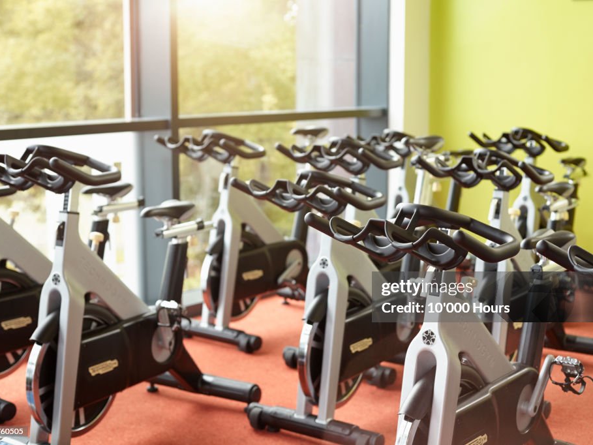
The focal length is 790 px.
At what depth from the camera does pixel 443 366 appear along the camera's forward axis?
2.02 metres

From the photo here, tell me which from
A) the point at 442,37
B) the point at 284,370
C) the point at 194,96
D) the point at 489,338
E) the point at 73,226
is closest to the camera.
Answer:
the point at 489,338

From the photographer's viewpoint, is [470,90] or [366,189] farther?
[470,90]

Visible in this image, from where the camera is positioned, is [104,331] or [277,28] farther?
[277,28]

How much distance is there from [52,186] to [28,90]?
1.61 metres

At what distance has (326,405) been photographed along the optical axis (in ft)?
9.45

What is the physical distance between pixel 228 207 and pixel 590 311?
1.90 m

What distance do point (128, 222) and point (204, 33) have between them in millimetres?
1246

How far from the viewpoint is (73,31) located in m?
4.21

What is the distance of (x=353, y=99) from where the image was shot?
591 centimetres

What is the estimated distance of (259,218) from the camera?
4143 mm

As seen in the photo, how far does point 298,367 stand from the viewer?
2863mm

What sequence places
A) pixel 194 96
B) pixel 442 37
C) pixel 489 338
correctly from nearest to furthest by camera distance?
pixel 489 338
pixel 194 96
pixel 442 37

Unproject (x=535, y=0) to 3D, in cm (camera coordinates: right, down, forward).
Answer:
(159, -147, 521)

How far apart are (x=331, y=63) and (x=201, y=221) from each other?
278 cm

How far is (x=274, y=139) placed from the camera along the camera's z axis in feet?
17.4

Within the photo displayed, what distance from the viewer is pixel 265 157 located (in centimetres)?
518

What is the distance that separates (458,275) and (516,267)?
1.02 m

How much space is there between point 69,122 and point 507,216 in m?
2.24

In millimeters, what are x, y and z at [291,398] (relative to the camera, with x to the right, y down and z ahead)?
(-22, 756, 3391)

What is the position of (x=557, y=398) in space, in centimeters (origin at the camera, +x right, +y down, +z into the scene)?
(111, 75, 333)

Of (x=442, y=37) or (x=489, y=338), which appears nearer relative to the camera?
(x=489, y=338)

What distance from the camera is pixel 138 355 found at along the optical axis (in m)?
2.98
